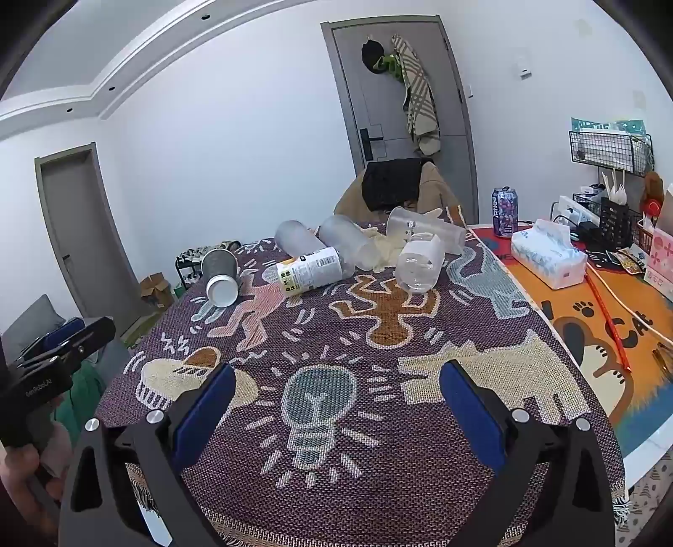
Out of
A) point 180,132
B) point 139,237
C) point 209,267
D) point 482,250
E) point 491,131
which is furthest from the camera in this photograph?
point 139,237

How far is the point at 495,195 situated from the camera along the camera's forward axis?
18.81 inches

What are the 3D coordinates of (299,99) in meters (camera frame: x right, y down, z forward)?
(-0.261, -1.331, 1.464)

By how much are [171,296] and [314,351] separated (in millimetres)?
2651

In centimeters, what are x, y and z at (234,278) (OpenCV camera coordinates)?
(-20.2, -1.9, 48.1)

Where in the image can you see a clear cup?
(417, 263)

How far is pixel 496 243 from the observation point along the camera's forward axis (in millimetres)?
491

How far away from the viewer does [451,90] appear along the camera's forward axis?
1.292 metres

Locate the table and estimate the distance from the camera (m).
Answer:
(378,357), 0.283 m

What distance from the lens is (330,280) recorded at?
1.452 feet

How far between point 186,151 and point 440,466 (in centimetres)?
238.4

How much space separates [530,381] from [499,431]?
0.203 meters

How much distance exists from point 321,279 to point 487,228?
0.464m

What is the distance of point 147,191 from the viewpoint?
184.6 centimetres

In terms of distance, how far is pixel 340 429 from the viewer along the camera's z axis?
8.31 inches

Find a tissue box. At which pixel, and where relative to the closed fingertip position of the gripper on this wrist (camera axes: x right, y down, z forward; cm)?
(549,257), offset (33.3, -8.4, 17.3)

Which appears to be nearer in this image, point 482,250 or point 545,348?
point 545,348

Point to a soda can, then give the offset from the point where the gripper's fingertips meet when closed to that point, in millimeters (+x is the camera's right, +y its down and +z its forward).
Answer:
(505,210), offset (375, -210, 340)

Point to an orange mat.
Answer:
[588, 319]

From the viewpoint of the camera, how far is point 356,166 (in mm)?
1681

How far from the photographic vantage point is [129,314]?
212.2cm

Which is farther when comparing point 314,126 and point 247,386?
point 314,126
